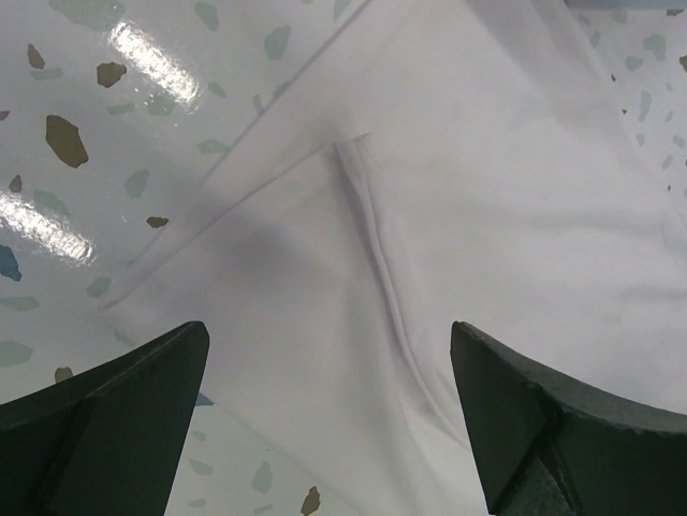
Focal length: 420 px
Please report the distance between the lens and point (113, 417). 8.7 centimetres
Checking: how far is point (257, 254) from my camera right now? 20.7 centimetres
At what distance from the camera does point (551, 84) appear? 24.6 centimetres
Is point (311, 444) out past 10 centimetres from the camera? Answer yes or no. yes
